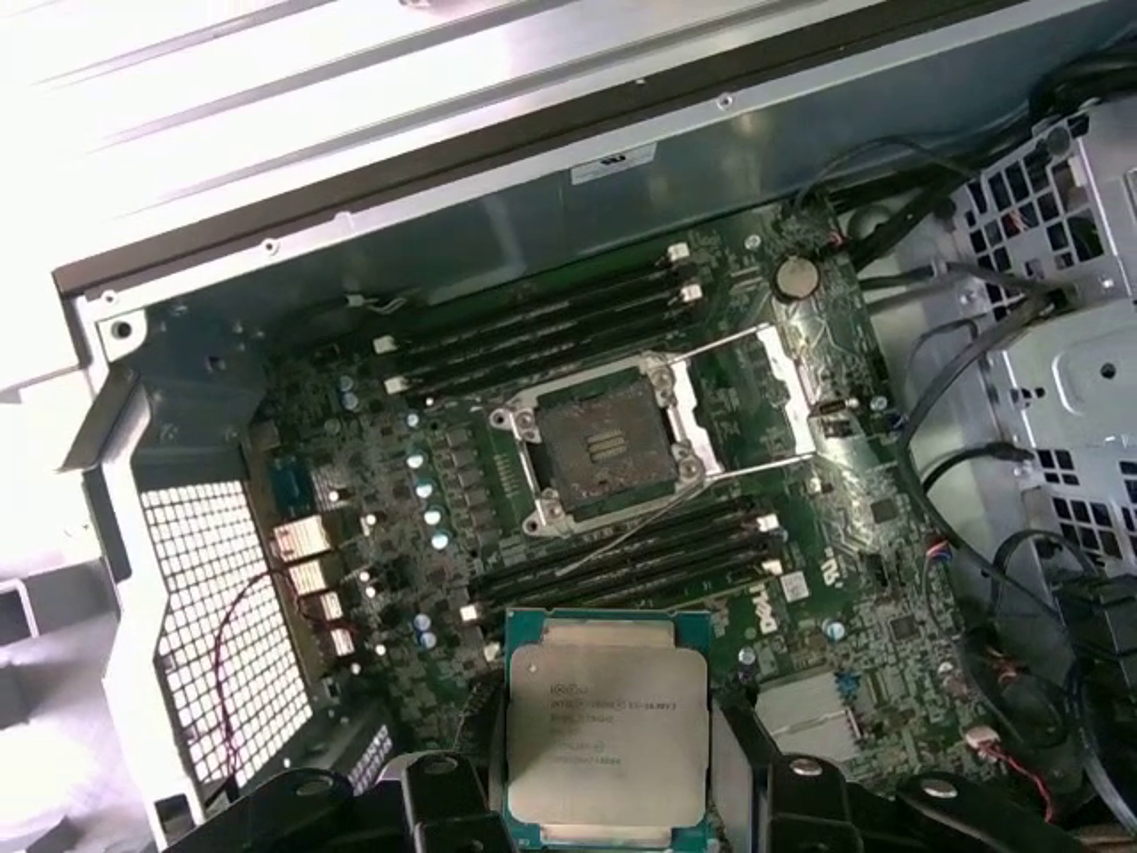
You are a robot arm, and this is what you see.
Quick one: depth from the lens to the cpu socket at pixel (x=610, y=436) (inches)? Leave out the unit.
13.8
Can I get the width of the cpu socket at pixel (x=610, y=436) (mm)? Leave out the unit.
86
